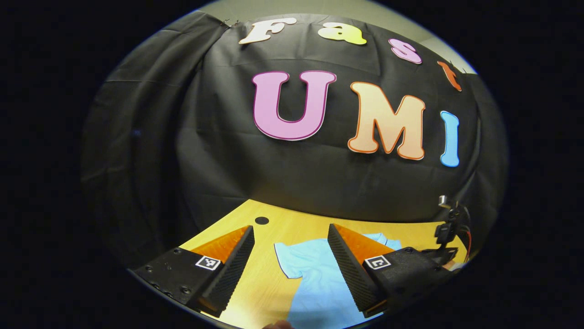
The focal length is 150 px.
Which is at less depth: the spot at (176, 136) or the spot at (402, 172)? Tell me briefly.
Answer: The spot at (402, 172).
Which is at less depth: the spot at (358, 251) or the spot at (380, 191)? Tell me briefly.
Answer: The spot at (358, 251).
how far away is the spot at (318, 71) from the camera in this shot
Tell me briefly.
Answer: 42.5 cm or so.
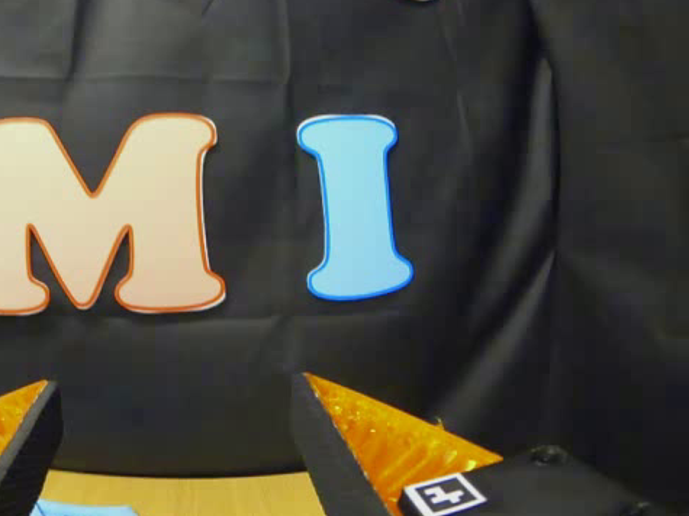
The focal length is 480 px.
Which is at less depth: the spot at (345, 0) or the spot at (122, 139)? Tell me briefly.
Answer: The spot at (122, 139).
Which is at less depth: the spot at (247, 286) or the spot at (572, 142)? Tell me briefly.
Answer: The spot at (247, 286).
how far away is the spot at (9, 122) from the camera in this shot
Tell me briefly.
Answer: 48.3 cm or so.
